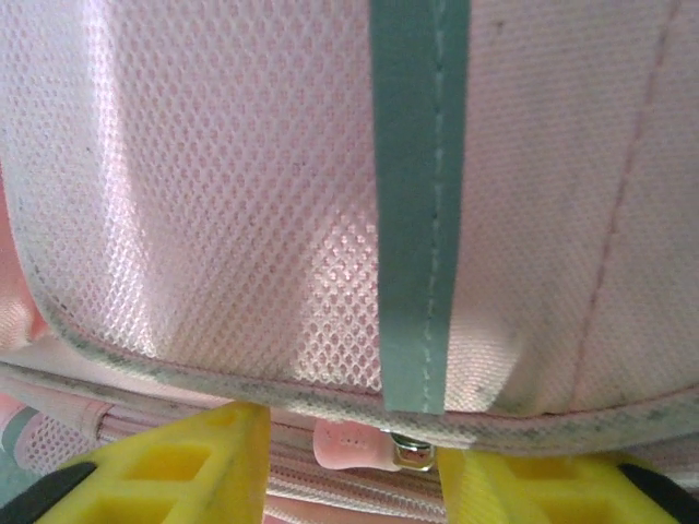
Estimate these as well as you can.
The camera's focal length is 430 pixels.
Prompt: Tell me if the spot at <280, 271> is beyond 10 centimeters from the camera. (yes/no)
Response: No

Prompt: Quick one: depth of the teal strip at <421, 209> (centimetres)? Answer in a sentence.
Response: The camera sees the teal strip at <421, 209> at a depth of 5.5 centimeters.

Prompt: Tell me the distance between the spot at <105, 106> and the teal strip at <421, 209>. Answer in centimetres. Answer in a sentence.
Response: The estimated distance from the teal strip at <421, 209> to the spot at <105, 106> is 4.8 centimeters.

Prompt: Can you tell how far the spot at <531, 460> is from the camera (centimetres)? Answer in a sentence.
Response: The spot at <531, 460> appears at a camera distance of 6.5 centimeters.

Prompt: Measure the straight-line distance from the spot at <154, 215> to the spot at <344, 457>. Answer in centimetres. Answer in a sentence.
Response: The distance of the spot at <154, 215> from the spot at <344, 457> is about 6.2 centimeters.

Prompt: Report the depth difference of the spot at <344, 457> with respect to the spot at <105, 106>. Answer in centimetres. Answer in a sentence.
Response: Relative to the camera, the spot at <344, 457> is deeper than the spot at <105, 106> by 2.9 centimeters.

